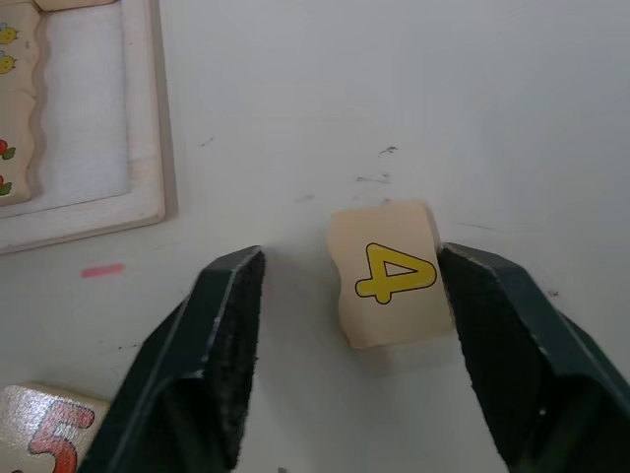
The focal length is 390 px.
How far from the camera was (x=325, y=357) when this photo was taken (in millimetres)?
93

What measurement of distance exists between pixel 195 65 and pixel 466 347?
0.370 feet

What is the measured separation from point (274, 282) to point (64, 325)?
0.06 meters

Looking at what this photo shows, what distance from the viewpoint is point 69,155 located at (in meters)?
0.11

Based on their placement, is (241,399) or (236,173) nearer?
(241,399)

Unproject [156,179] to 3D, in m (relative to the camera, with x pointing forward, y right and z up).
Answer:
(0.108, -0.045, 0.016)

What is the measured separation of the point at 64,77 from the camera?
0.12 meters

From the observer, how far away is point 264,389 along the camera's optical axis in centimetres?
9.1

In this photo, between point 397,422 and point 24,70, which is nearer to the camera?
point 397,422

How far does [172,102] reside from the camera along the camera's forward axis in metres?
0.12

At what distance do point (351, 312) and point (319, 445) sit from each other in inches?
1.22

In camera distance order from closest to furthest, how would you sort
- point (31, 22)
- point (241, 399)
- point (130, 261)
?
point (241, 399)
point (130, 261)
point (31, 22)

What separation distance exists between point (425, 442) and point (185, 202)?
8.5 cm

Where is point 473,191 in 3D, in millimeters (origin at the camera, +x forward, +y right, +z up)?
(105, 44, 12)

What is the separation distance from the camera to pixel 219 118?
114 millimetres

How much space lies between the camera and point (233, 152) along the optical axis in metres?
0.11

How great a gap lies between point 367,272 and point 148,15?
111mm

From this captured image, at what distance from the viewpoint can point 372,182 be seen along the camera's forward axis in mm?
107

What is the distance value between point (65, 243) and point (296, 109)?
75 millimetres

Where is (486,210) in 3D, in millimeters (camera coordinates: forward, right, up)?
(103, 46, 7)

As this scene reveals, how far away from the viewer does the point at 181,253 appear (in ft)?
0.34

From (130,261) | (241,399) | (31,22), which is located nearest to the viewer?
(241,399)
